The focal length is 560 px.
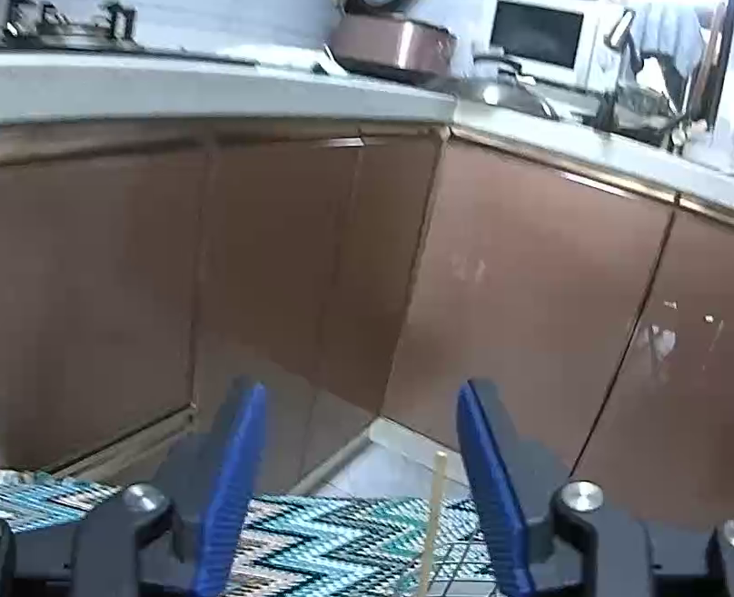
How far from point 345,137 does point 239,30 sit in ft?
2.194

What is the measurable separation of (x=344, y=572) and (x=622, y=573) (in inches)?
15.21

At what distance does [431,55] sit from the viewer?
1.320m

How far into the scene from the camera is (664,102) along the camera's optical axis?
1191 millimetres

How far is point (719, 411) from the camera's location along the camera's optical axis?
2.896 ft

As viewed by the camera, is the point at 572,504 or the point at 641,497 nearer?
the point at 572,504

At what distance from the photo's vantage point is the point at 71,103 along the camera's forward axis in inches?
14.06

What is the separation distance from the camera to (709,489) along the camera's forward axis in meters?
0.923

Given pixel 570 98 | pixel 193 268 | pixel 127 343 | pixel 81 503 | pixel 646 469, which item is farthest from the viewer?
pixel 570 98

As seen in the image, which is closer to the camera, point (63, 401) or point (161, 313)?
point (63, 401)

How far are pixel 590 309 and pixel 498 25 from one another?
890 mm

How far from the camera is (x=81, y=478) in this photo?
0.501m

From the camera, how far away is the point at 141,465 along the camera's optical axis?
58.0 cm

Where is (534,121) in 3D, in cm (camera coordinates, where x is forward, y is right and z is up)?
(92.6, 30.0, 31.1)

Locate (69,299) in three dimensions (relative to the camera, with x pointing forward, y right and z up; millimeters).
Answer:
(435, -257, -6)

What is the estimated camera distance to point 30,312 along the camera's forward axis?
0.402 metres

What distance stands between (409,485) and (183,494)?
1189mm

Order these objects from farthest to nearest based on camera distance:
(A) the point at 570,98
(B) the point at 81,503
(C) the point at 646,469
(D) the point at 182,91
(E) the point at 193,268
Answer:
(A) the point at 570,98 → (C) the point at 646,469 → (E) the point at 193,268 → (D) the point at 182,91 → (B) the point at 81,503

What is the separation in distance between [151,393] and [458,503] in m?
0.340

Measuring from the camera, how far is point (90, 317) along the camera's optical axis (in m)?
0.463

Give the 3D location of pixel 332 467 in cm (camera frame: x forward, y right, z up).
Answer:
(114.4, -7.1, -35.9)

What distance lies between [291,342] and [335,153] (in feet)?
0.911

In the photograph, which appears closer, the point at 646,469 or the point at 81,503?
the point at 81,503
